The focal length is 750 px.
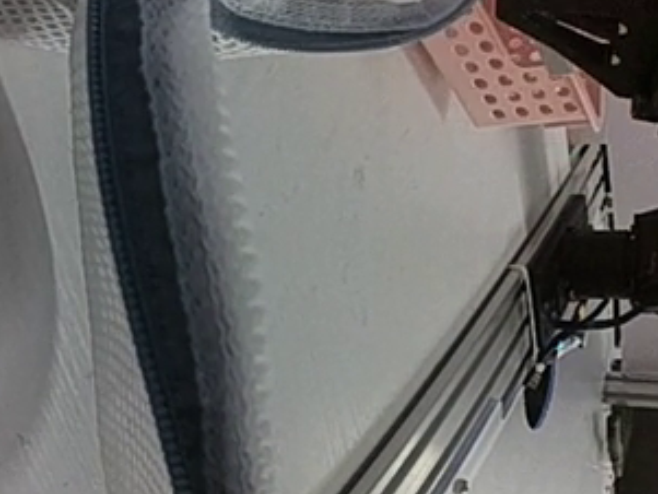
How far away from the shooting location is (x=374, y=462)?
0.40 metres

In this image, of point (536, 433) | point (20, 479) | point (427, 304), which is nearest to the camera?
point (20, 479)

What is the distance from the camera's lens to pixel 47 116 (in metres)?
0.22

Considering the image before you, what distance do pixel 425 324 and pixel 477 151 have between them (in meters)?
0.14

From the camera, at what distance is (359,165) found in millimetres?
380

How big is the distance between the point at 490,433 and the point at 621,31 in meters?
0.30

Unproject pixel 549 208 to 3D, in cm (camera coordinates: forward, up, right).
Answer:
(67.6, 3.4, 20.6)

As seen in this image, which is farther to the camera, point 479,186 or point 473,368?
point 479,186

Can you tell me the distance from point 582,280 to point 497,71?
28.1 centimetres

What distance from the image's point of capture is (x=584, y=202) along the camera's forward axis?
0.74 m

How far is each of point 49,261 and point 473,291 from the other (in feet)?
1.16

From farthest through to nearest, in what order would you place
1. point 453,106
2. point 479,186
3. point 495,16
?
point 479,186 > point 453,106 > point 495,16

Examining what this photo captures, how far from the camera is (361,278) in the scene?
384mm

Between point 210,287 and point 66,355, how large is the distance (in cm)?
17.1

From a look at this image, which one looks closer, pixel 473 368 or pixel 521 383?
pixel 473 368

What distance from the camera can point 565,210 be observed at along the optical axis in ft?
2.27

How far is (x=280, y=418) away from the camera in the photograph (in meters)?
0.32

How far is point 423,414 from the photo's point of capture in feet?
1.42

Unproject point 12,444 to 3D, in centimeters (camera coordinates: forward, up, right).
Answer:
(20.6, -6.1, -9.4)

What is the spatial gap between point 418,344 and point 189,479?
382 millimetres

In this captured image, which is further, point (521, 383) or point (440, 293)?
point (521, 383)

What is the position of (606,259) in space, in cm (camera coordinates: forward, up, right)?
(62.5, -1.2, 24.3)

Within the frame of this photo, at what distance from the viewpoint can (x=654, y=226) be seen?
594 millimetres
